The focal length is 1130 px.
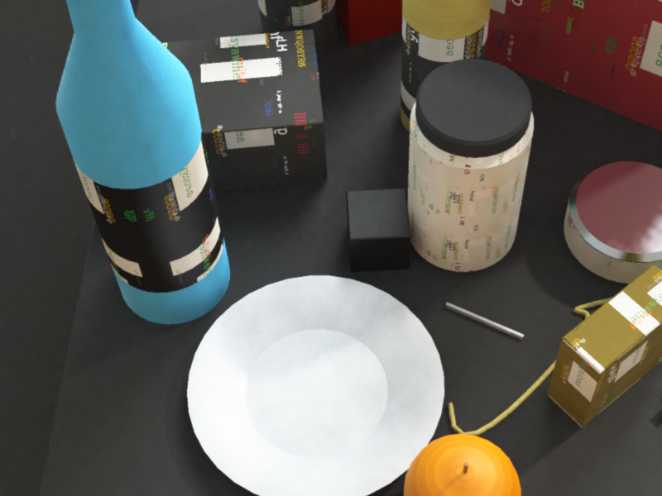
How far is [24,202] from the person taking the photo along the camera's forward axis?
5.871 feet

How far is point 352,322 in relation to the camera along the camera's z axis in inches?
29.37

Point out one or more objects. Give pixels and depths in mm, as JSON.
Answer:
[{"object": "jar", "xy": [467, 163], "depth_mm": 674}]

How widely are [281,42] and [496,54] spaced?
0.174m

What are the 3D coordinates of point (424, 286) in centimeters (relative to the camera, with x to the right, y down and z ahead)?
(6.4, 2.6, 76.9)

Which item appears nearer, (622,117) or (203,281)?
(203,281)

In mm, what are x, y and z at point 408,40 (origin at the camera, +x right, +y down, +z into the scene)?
(53, -142, 771)

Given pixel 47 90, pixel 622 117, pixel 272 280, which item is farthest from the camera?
pixel 47 90

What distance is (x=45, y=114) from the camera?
189.2 centimetres

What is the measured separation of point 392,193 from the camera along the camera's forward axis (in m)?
0.764

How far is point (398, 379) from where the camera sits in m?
0.721

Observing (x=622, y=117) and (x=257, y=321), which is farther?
(x=622, y=117)

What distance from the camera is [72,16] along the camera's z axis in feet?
1.856

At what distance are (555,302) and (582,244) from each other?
0.042 m

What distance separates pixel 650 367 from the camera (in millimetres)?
720

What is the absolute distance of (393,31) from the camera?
902mm

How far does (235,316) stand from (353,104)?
210 mm

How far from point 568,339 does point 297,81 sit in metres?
0.270
